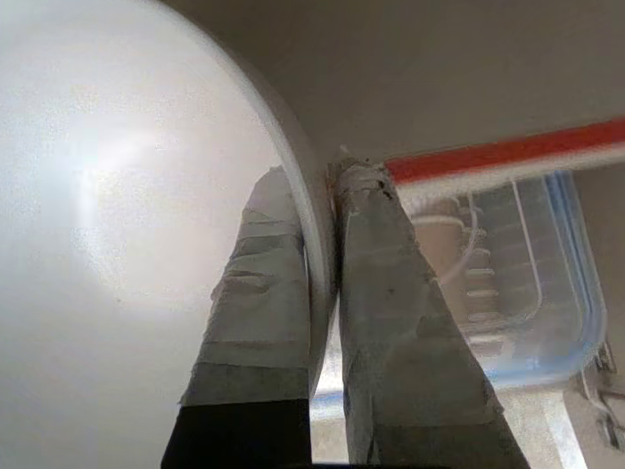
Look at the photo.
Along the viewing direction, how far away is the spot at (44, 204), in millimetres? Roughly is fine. ~162 millimeters.
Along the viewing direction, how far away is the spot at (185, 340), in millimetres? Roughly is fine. ~163 millimeters.
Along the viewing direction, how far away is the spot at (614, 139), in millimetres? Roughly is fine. ~193 millimeters.
